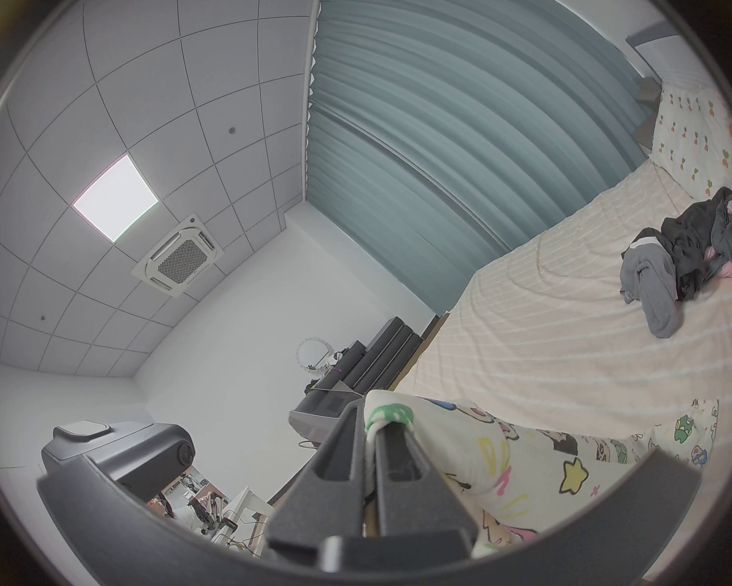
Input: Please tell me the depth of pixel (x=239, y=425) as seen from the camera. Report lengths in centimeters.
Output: Around 232.8 centimeters.
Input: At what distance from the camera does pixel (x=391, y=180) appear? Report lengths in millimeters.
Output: 1934 millimeters, roughly.
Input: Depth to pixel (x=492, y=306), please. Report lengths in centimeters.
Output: Somewhere near 110.2 centimeters.
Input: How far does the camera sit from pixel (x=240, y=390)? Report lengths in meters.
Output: Around 2.490 meters.
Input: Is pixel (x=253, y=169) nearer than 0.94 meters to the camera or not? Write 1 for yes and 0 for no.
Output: 0
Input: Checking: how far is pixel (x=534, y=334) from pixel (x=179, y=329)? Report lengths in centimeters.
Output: Around 407.8 centimeters.
